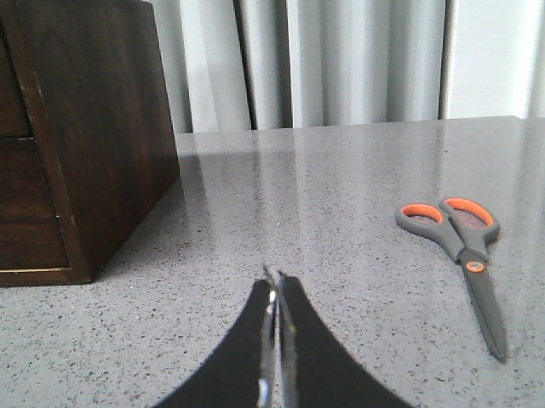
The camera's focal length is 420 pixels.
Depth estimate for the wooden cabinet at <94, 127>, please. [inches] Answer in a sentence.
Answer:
Along the camera's viewing axis, the wooden cabinet at <94, 127> is 12.8 inches out.
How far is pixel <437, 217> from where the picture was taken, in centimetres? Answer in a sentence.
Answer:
The range from the camera to pixel <437, 217> is 36.3 centimetres.
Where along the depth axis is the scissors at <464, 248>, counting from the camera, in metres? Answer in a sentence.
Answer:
The distance between the lens and the scissors at <464, 248> is 0.309 metres.
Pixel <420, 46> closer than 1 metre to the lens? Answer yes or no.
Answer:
yes
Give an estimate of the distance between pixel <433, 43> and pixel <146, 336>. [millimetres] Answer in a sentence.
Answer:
Measured point to point, pixel <433, 43> and pixel <146, 336> are 640 millimetres apart.
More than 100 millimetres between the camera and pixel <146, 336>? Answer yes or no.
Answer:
yes
